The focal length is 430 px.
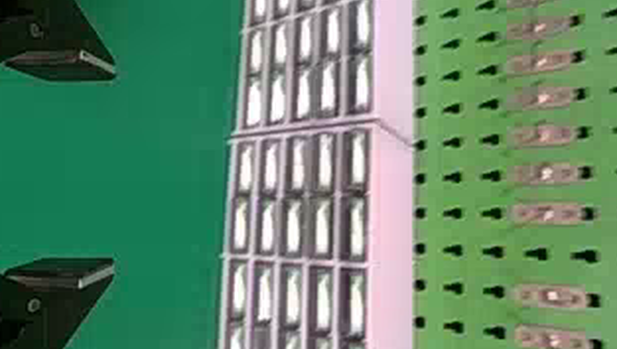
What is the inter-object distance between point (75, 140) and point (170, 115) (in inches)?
4.91

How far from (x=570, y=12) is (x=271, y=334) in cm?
56.3

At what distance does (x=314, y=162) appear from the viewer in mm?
528

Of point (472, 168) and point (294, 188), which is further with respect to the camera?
point (472, 168)

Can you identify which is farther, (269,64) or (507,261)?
(269,64)

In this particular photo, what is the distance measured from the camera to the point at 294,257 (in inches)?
20.62

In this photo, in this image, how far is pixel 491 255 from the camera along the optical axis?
0.559m

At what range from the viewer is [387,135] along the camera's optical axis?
536mm

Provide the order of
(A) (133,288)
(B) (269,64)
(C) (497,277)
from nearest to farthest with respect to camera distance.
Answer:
(A) (133,288)
(C) (497,277)
(B) (269,64)

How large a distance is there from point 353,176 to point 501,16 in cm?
32.9

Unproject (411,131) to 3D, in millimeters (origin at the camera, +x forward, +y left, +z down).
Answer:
(623, -149, -63)

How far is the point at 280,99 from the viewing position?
1.905 ft

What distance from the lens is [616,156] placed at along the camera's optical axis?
50.7 cm

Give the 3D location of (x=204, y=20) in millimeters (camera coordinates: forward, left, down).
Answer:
(578, 144, -212)

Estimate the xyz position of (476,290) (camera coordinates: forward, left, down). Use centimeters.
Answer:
(56.0, -21.8, 15.1)

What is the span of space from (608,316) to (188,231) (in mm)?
501

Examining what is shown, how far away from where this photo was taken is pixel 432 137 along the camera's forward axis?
0.623 m

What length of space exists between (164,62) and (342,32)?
0.226 m

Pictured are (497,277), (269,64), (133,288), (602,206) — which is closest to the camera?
(133,288)

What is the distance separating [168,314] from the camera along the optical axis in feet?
1.659

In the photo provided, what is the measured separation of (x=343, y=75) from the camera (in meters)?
0.531

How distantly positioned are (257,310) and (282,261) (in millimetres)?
73

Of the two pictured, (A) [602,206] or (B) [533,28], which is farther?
(B) [533,28]
